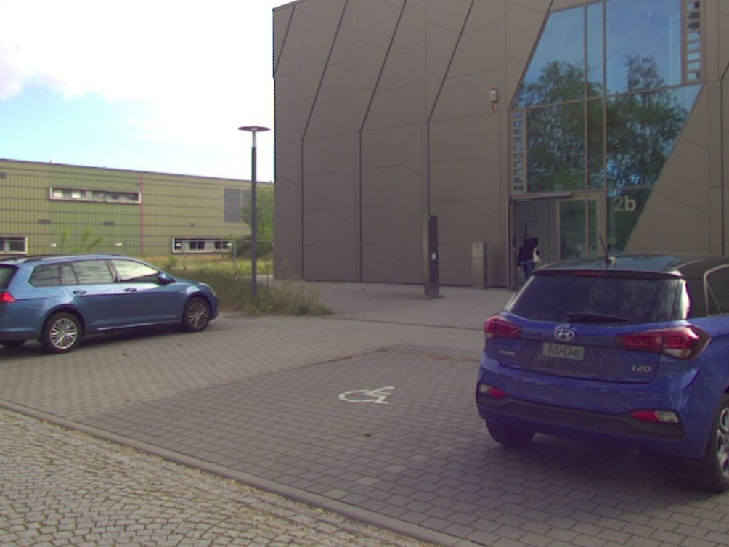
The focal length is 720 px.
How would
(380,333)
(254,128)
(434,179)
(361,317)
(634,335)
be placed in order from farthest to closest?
(434,179)
(254,128)
(361,317)
(380,333)
(634,335)

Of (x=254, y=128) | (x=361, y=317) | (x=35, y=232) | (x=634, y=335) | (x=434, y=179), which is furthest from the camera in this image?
(x=35, y=232)

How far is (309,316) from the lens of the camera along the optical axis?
1519cm

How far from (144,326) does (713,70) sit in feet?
45.3

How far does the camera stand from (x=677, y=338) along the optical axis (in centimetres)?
460

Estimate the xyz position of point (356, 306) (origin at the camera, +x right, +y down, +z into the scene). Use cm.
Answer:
(-19, 76, 1734)

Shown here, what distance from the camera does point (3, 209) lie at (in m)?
71.1

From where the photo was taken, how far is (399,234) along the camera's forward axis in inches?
902

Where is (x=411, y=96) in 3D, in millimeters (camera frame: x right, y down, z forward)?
(1463, -5378, 22433)

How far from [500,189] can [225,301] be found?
8.46 meters

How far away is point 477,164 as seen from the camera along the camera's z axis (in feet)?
68.9

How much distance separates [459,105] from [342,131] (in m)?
4.72

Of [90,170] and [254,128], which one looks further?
[90,170]

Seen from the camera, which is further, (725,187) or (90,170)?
(90,170)

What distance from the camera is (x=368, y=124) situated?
77.3ft

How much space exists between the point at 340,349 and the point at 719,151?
36.8 ft

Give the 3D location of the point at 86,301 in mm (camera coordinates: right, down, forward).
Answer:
(-4352, 429, 11237)

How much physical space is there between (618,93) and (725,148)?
2928 mm

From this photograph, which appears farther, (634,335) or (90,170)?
(90,170)

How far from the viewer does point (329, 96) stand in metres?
24.7

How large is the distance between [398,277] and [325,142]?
215 inches

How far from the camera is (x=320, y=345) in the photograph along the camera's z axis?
11.3 metres

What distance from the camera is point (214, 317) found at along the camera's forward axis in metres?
13.4
